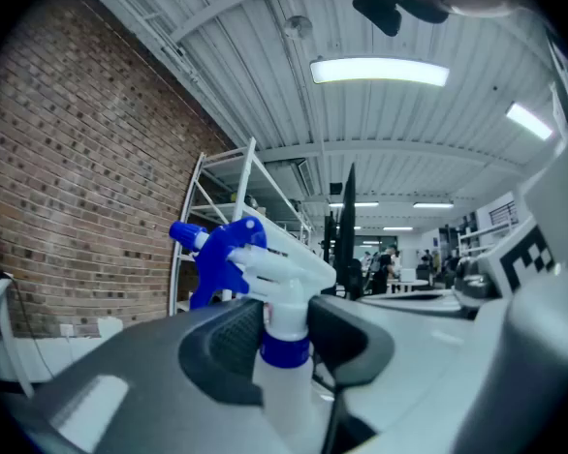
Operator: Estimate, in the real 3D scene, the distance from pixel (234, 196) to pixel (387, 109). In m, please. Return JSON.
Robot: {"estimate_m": 2.01}
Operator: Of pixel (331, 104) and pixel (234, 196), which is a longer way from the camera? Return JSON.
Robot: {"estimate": "pixel (331, 104)"}
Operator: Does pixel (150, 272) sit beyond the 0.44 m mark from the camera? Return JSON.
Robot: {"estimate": true}
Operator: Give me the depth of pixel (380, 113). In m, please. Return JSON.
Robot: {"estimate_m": 1.33}
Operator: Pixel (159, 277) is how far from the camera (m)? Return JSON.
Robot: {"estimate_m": 0.90}
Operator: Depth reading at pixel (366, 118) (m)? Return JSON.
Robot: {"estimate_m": 1.45}
